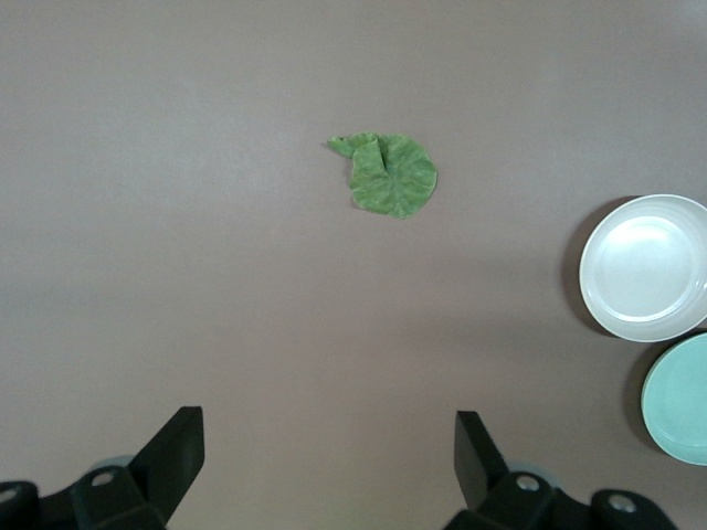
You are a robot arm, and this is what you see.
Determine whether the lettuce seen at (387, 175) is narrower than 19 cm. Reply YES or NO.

YES

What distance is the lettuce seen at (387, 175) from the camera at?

roughly 0.562 m

